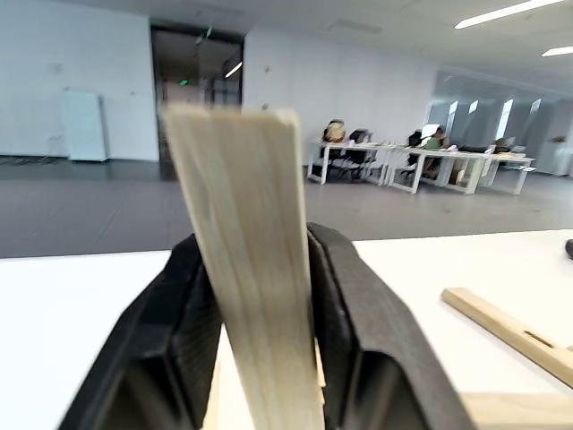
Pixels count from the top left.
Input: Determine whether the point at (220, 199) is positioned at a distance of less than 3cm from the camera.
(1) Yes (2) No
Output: (2) No
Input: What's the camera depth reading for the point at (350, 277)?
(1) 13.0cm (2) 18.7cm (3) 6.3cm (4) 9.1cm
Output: (3) 6.3cm
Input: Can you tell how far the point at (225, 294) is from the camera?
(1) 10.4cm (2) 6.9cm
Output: (2) 6.9cm
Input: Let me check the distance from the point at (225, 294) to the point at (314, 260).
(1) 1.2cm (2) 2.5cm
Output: (2) 2.5cm
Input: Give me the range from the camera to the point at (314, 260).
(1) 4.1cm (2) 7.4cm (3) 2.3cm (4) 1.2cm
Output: (2) 7.4cm
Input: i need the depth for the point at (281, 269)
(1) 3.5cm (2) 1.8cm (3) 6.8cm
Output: (3) 6.8cm
